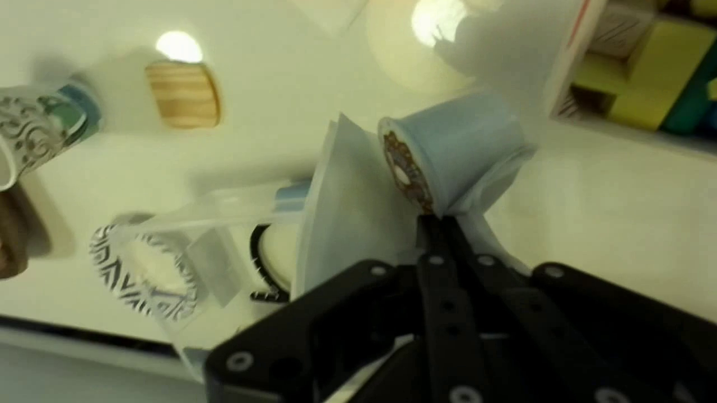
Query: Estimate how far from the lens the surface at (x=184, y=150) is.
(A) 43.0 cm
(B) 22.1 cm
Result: (A) 43.0 cm
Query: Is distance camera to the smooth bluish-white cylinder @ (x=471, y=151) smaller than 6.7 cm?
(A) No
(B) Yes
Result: (A) No
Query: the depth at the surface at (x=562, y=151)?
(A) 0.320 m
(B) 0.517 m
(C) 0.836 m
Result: (A) 0.320 m
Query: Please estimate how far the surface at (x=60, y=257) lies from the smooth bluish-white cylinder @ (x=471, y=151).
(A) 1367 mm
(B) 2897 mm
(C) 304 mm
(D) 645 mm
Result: (D) 645 mm
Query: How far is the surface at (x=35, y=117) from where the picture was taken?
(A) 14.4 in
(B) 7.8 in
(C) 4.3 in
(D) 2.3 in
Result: (A) 14.4 in
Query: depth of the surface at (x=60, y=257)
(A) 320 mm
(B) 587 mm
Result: (B) 587 mm
